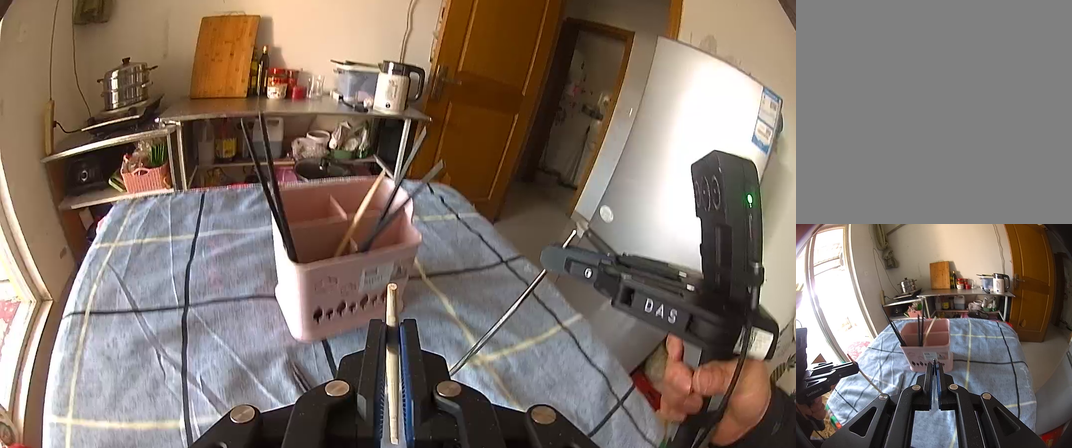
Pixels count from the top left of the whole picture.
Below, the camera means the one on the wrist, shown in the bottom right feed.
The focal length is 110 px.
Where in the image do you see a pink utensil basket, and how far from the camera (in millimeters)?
[929,348], 284 millimeters

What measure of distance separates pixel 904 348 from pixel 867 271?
1.537 meters

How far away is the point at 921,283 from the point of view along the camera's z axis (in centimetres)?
159.0

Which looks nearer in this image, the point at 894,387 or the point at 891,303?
the point at 894,387

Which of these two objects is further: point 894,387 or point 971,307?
point 971,307

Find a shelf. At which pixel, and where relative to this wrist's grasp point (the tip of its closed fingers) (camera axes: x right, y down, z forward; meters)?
[965,293], offset (0.368, -0.574, 0.974)

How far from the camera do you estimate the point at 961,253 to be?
3.664 ft

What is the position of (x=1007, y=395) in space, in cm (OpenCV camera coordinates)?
(20.5, 15.3, 21.0)

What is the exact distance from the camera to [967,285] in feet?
4.254

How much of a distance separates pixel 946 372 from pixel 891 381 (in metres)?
0.189

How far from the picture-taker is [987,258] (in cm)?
103.4

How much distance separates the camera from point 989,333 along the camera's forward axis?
450 millimetres

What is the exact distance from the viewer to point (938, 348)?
0.279m

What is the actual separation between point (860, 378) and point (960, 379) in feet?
1.320

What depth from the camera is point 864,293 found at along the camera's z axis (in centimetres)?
114.9

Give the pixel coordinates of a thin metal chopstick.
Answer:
(934,361)

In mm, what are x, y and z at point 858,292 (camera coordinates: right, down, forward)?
(-1031, -658, 1095)

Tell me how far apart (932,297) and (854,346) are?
2014mm

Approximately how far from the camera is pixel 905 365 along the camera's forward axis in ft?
1.251

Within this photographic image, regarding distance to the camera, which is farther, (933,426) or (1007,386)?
(1007,386)
